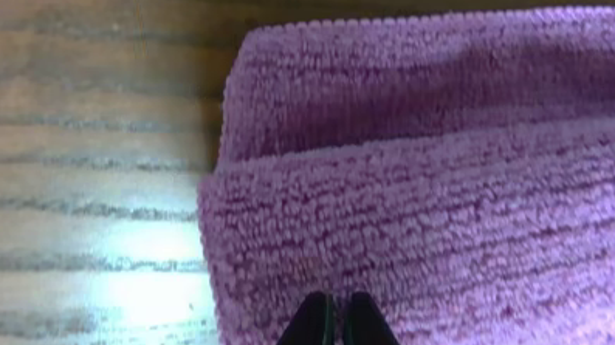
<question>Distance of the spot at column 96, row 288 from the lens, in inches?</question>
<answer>~5.6 in</answer>
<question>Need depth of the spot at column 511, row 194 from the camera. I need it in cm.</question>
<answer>~10.4 cm</answer>
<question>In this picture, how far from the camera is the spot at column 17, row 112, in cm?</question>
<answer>~12.6 cm</answer>
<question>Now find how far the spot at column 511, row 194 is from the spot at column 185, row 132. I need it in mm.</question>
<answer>~81 mm</answer>
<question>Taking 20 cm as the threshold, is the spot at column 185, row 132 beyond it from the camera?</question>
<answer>No</answer>
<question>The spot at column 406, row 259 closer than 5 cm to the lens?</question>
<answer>No</answer>
